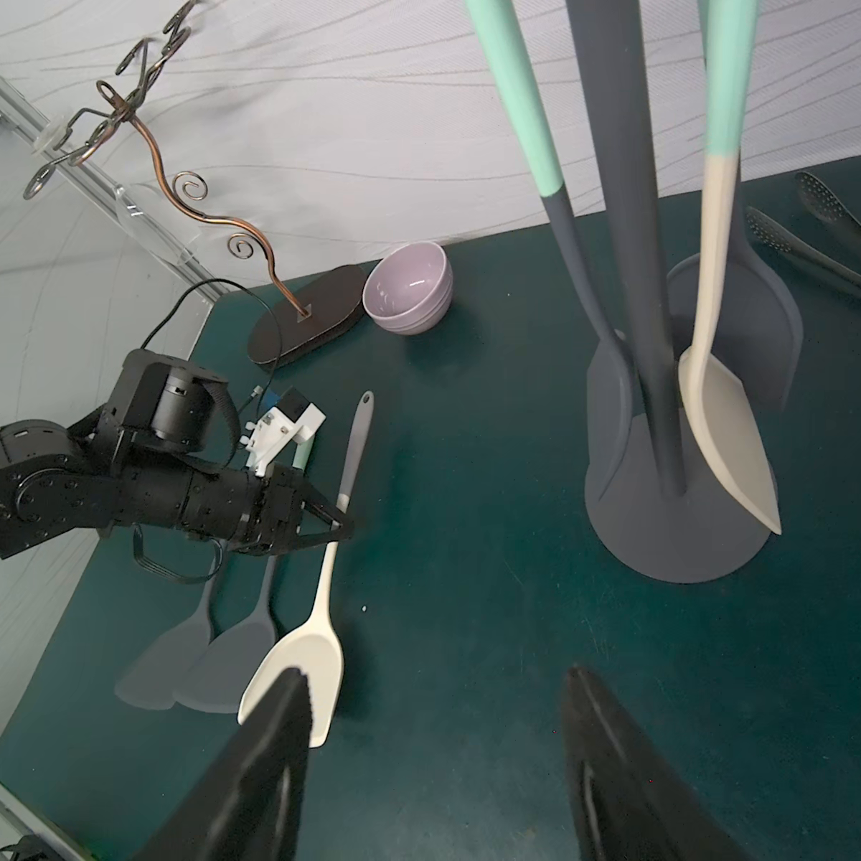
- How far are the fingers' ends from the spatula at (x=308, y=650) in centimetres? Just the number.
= 41.5
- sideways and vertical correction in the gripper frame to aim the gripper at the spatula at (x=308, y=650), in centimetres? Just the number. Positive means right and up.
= -11.7, -30.3
